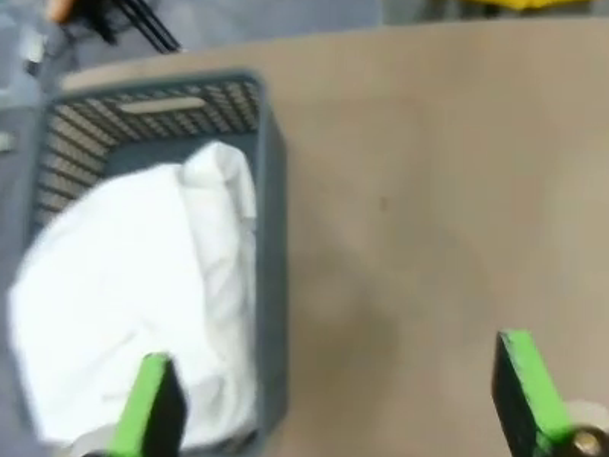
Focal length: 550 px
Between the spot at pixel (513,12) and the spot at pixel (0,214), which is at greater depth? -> spot at pixel (0,214)
